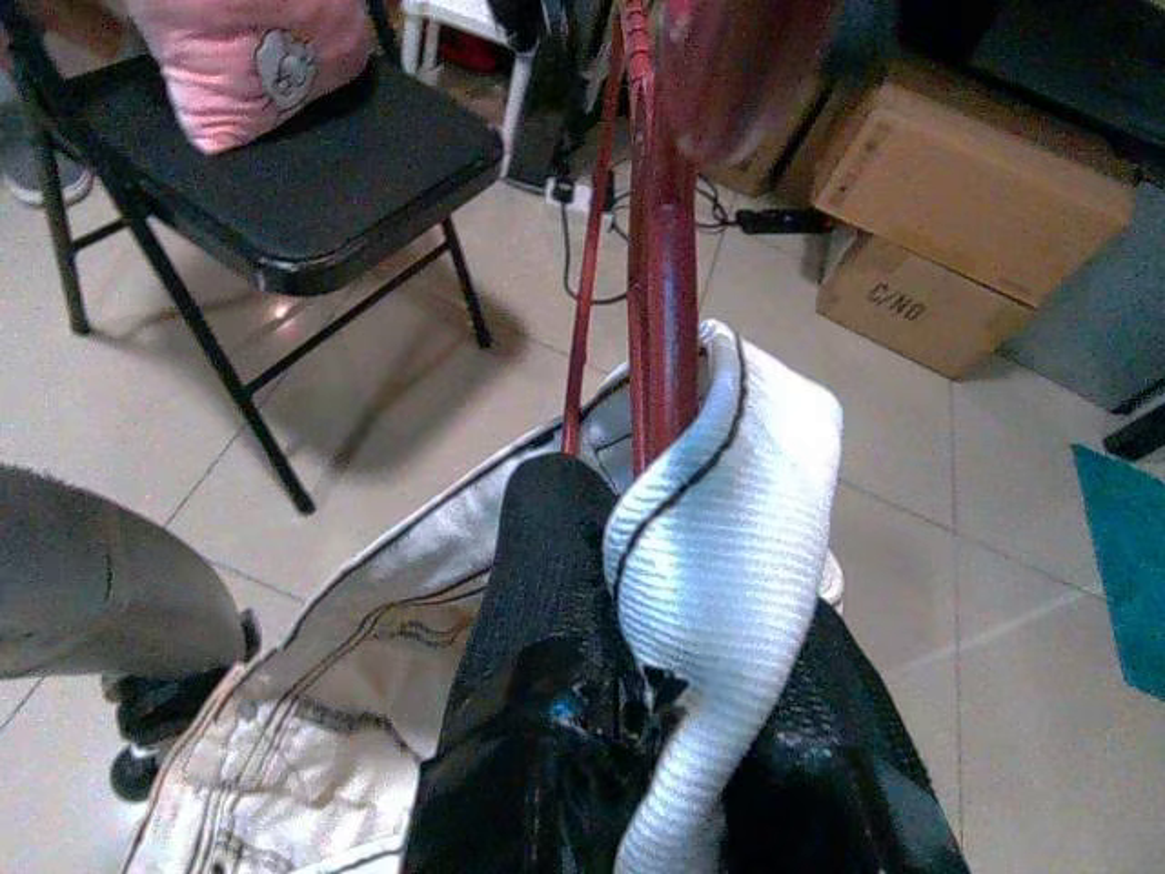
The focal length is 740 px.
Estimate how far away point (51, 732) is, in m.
0.790
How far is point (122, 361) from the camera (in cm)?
106.7
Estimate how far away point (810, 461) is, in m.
0.066
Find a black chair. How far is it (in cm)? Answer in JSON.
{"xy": [272, 164], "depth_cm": 80.3}
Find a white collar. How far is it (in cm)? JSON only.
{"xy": [729, 547], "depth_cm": 6.0}
